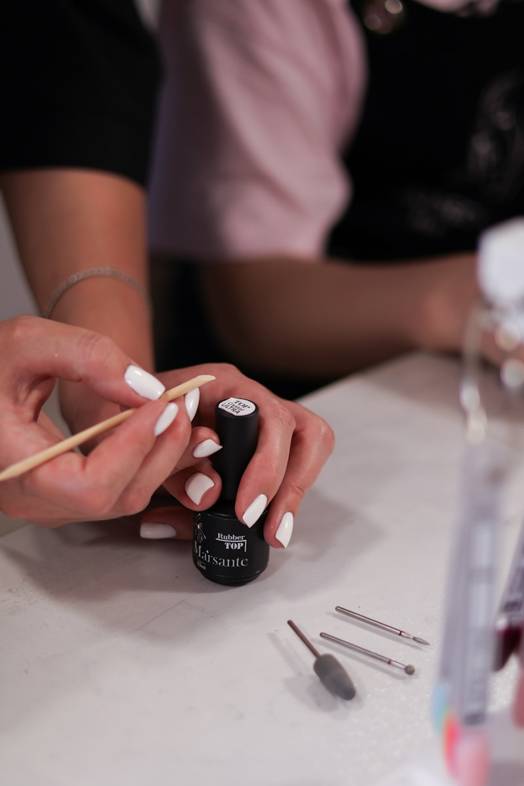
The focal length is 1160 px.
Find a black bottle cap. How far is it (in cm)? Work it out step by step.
Pixel: (235, 441)
Endpoints: (228, 499), (240, 398)
Size in pixels = √((240 - 228)² + (499 - 398)²) = 102 px
True size ≈ 4.2 cm
Depth = focal length × true size / size in pixels = 1160 × 4.2 / 102 = 47.8 cm
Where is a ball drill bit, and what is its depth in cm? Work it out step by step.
Pixel: (371, 654)
Endpoints: (320, 633), (414, 671)
Size in pixels = √((414 - 320)² + (671 - 633)²) = 101 px
True size ≈ 4.0 cm
Depth = focal length × true size / size in pixels = 1160 × 4.0 / 101 = 45.9 cm
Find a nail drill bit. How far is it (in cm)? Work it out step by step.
Pixel: (380, 625)
Endpoints: (335, 606), (428, 644)
Size in pixels = √((428 - 335)² + (644 - 606)²) = 100 px
True size ≈ 4.2 cm
Depth = focal length × true size / size in pixels = 1160 × 4.2 / 100 = 48.7 cm
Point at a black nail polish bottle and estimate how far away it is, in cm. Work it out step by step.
Pixel: (221, 521)
Endpoints: (228, 584), (236, 398)
Size in pixels = √((236 - 228)² + (584 - 398)²) = 186 px
True size ≈ 7.8 cm
Depth = focal length × true size / size in pixels = 1160 × 7.8 / 186 = 48.6 cm
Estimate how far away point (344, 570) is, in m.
0.51
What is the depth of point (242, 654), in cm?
46.1
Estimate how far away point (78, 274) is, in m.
0.60
